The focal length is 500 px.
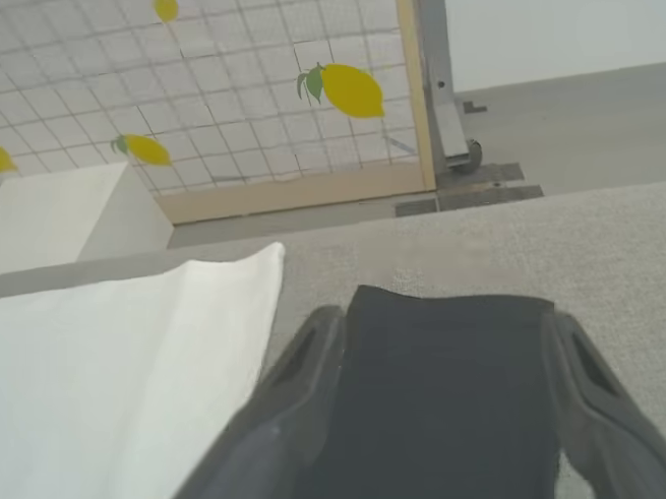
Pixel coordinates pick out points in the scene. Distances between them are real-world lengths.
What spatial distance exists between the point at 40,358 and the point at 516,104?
0.857 m

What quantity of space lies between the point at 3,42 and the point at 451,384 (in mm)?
731

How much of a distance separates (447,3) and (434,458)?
2.384 ft

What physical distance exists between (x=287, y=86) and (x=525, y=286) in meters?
0.534

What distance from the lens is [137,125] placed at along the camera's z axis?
0.764 m

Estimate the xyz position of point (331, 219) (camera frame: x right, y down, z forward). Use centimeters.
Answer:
(0.1, -4.8, 81.0)

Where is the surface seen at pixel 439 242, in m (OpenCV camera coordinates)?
(0.060, -0.004, 0.279)

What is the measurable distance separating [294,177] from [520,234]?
0.565m

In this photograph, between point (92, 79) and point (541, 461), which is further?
point (92, 79)

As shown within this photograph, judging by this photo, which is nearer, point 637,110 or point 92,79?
point 92,79

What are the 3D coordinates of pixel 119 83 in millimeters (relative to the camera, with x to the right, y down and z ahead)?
(-273, -216, 719)

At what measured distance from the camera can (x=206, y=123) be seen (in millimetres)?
748

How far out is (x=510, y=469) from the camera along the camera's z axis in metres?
0.178

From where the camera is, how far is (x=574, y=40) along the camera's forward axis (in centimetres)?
76.9

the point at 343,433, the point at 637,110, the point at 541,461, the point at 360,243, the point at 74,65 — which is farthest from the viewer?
the point at 637,110

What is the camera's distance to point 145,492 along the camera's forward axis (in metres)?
0.209

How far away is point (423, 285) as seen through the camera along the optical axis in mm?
252

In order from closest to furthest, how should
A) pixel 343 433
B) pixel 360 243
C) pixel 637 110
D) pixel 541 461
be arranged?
pixel 541 461 < pixel 343 433 < pixel 360 243 < pixel 637 110

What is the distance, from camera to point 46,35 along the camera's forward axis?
26.74 inches

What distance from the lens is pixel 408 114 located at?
27.47 inches

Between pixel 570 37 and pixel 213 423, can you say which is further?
pixel 570 37

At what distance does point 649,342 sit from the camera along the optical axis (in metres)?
0.202

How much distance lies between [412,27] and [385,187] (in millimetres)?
246
